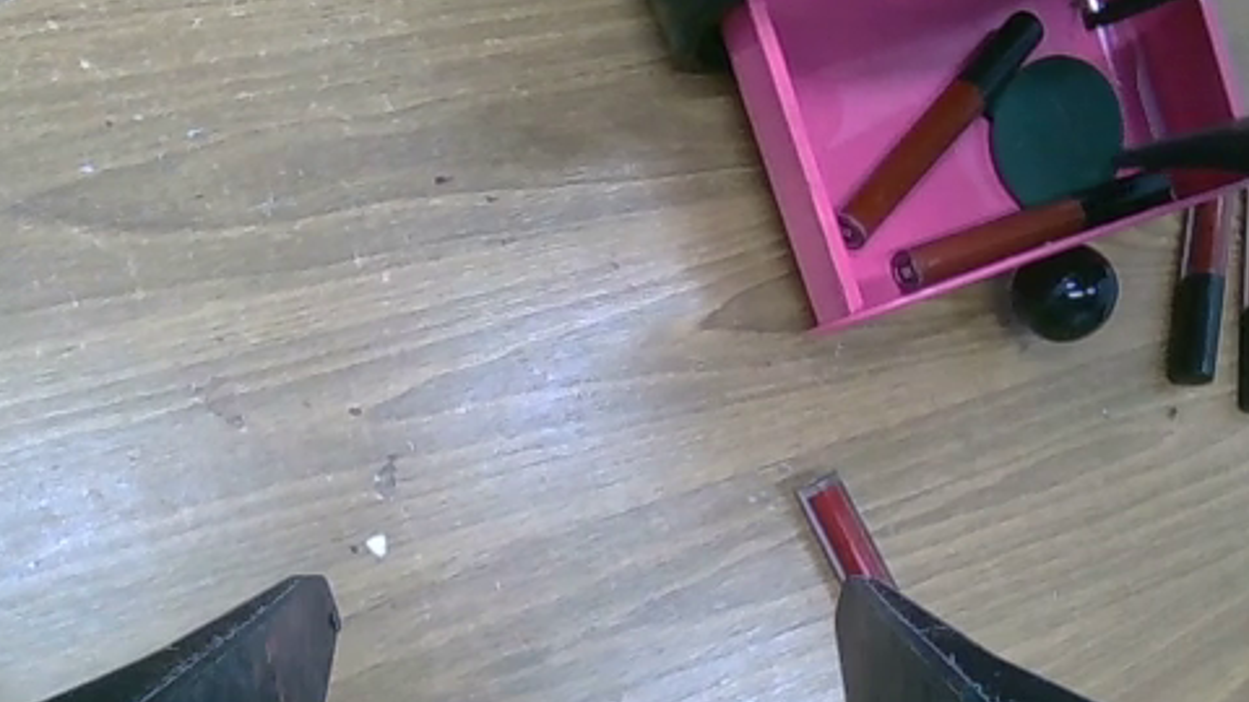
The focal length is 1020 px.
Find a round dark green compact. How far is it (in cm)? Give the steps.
Pixel: (1055, 120)
Edges: (1033, 64), (1076, 193)
Apparent size = √((1076 - 1033)² + (193 - 64)²) = 136 px
Physical size ≈ 4.4 cm
Depth = focal length × physical size / apparent size = 1020 × 4.4 / 136 = 33.0 cm
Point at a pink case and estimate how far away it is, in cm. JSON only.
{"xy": [846, 42], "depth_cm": 31.3}
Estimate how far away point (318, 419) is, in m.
0.257
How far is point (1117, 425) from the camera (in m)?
0.345
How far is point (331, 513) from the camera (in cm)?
25.5
